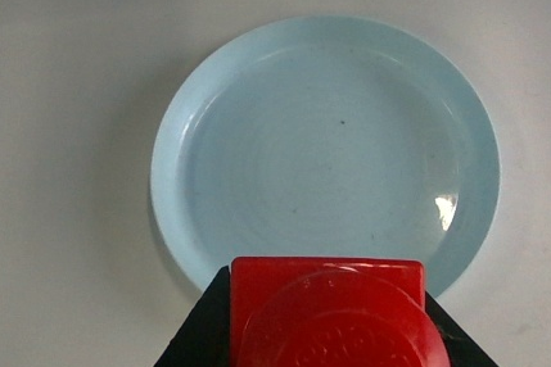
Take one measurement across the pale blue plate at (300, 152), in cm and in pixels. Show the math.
True size ≈ 18.5 cm
Edge pixels: (154, 149), (497, 158)
Size in the image = √((497 − 154)² + (158 − 149)²) = 343 px
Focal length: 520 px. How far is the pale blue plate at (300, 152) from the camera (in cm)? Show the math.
Distance from the camera = focal length × true size ÷ size in the image = 520 × 18.5 ÷ 343 = 28.0 cm
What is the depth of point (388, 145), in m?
0.288
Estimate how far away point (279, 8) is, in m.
0.341
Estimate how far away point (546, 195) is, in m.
0.270
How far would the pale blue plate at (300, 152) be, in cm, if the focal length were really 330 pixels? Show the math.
Distance from the camera = focal length × true size ÷ size in the image = 330 × 18.5 ÷ 343 = 17.8 cm
